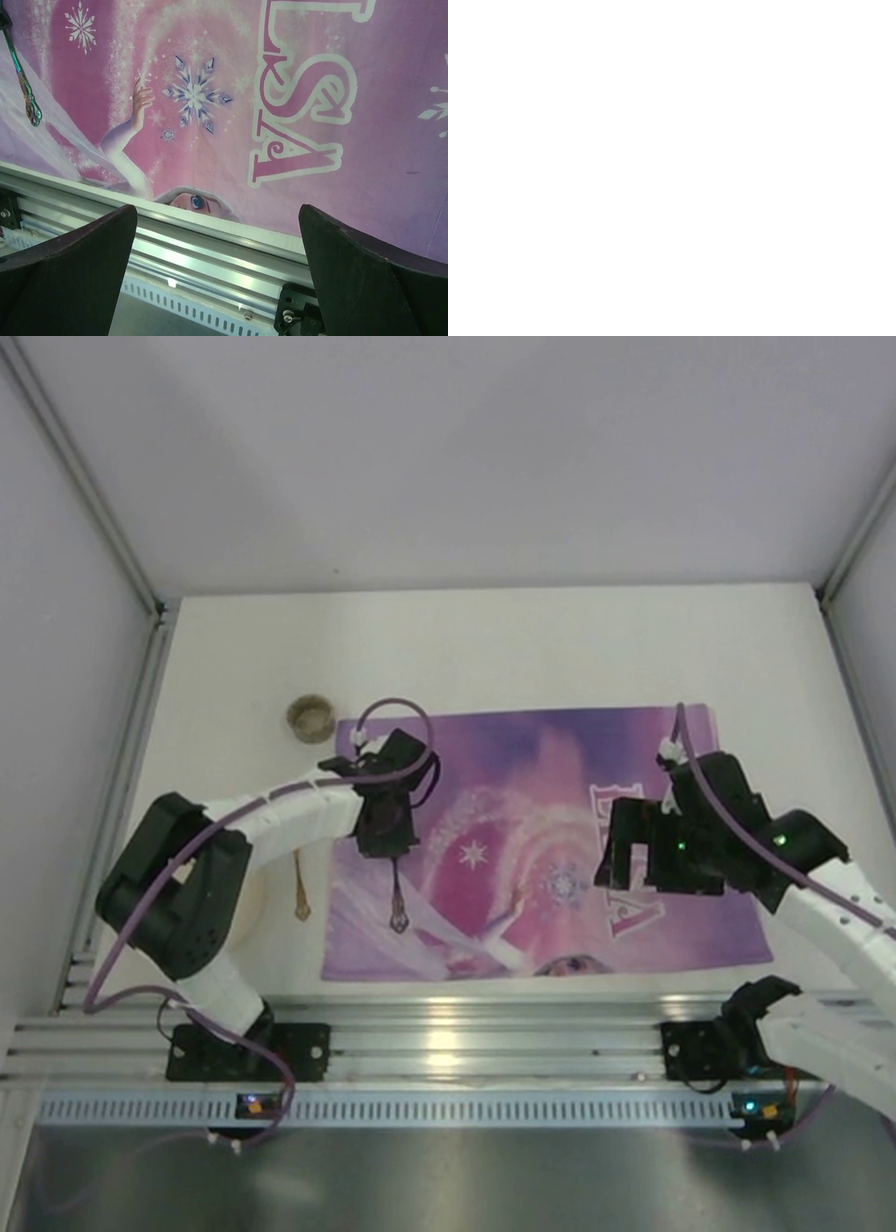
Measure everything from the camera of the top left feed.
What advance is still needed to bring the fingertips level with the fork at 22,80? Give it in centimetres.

Approximately 20.3 centimetres.

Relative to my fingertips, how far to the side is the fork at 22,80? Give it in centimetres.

Maybe 22.9 centimetres to the left.

